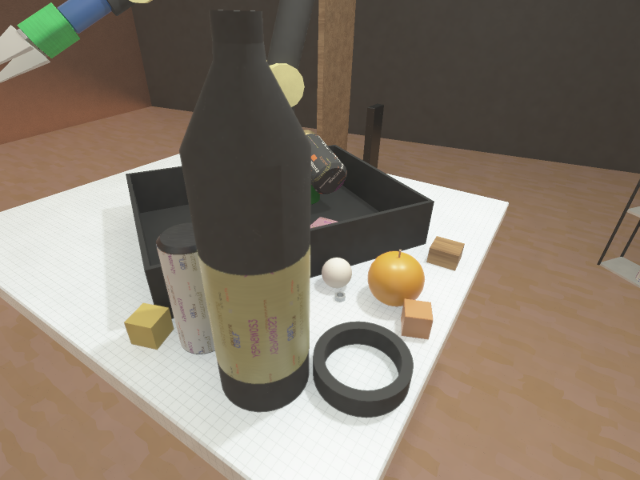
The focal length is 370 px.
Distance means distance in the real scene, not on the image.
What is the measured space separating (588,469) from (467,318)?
0.576 metres

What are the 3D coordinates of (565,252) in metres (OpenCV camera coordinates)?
(1.236, 0.062, 1.874)

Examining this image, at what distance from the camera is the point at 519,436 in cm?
104.8

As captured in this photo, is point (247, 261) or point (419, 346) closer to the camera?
point (247, 261)

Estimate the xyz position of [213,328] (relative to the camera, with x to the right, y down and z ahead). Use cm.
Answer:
(-8.8, 7.3, 30.7)

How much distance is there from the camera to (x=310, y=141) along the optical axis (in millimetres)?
645

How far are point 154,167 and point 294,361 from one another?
69.0cm

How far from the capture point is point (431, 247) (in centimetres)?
53.5

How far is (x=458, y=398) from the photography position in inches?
45.15

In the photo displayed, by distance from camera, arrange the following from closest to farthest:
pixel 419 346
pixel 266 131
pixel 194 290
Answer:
1. pixel 266 131
2. pixel 194 290
3. pixel 419 346

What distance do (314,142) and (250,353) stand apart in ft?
1.428

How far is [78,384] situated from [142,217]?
84.4 centimetres

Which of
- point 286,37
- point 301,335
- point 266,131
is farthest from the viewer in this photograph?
point 286,37

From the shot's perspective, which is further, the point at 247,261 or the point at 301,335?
the point at 301,335

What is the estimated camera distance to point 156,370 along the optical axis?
0.374 meters

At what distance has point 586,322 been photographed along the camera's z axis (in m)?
1.445

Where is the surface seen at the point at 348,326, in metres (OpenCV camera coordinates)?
(0.030, 0.093, 0.399)

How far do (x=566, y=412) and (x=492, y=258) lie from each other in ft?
2.721

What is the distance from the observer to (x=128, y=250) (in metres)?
0.557

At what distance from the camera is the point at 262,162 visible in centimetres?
21.9

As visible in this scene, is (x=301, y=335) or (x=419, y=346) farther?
(x=419, y=346)

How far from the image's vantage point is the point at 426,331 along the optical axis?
41.2cm

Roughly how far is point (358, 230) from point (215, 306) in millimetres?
267
